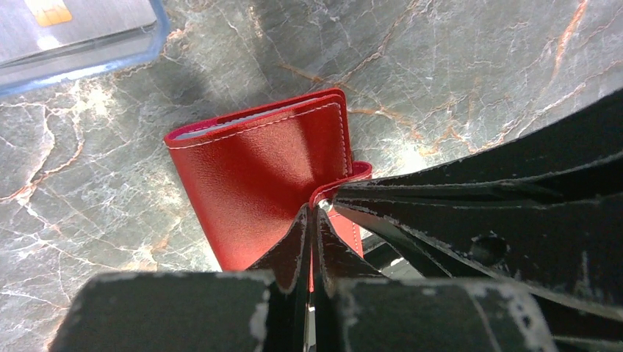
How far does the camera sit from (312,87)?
14.3 cm

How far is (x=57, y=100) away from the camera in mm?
110

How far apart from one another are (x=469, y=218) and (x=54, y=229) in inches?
6.11

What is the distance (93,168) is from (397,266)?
189mm

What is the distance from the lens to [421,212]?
0.10m

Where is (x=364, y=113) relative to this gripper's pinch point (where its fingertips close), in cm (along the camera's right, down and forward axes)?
(2.6, -5.0, 1.0)

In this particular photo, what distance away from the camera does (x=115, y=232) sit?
139 mm

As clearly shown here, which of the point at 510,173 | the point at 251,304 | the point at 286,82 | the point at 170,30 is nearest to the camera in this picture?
the point at 251,304

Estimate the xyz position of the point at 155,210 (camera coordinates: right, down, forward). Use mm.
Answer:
(-72, 15, 142)

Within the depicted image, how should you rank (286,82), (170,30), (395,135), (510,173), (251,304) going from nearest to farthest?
(251,304) < (510,173) < (170,30) < (286,82) < (395,135)

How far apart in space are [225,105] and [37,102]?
0.06 m

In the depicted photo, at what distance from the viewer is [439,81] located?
0.17 m

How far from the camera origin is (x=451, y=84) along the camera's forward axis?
6.73 inches

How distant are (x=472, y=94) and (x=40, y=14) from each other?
18.9 centimetres

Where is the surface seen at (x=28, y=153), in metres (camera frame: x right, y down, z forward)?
(-0.104, -0.009, 0.114)

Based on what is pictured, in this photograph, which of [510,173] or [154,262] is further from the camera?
[154,262]

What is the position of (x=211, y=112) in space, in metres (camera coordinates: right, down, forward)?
(-0.043, -0.027, 0.131)

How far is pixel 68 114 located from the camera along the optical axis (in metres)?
0.11

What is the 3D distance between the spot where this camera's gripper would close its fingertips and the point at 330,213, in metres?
0.009

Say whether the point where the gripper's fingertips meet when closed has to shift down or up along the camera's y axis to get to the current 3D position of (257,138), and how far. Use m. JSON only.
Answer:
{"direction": "up", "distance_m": 0.034}

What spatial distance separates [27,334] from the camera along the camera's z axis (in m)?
0.15

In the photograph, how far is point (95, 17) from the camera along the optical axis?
0.302 feet

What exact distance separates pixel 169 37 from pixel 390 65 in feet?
0.32

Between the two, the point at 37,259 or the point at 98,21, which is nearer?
the point at 98,21

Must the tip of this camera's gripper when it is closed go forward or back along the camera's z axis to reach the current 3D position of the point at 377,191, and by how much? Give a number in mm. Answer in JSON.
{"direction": "back", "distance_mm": 28}

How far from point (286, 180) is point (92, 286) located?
4.30 inches

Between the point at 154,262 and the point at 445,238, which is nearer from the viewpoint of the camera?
the point at 445,238
